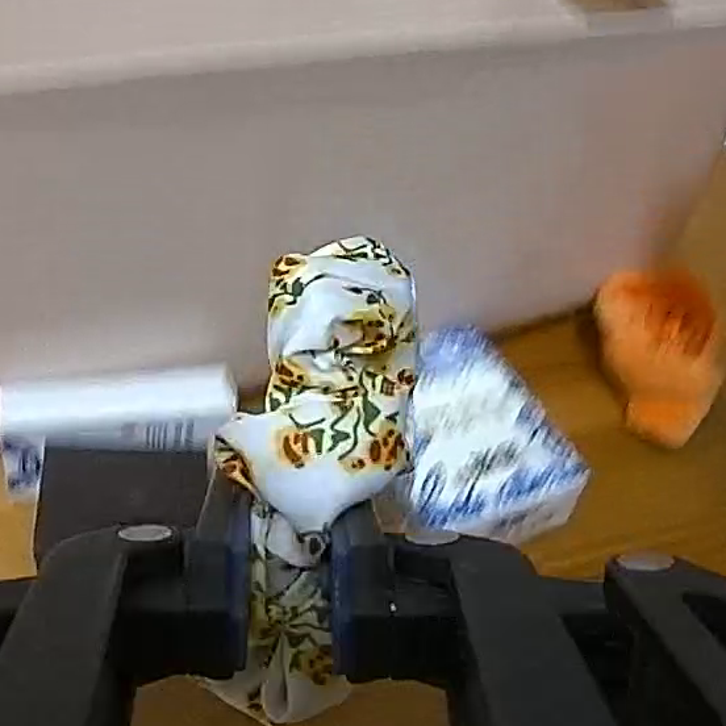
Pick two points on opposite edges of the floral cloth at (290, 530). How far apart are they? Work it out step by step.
Physical span ≈ 7.6 cm
Edges: (243, 708), (368, 238)
Apparent span = √((368 − 243)² + (708 − 238)²) = 486 px
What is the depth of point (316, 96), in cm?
20.7
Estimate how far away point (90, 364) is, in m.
0.241
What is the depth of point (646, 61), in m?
0.241
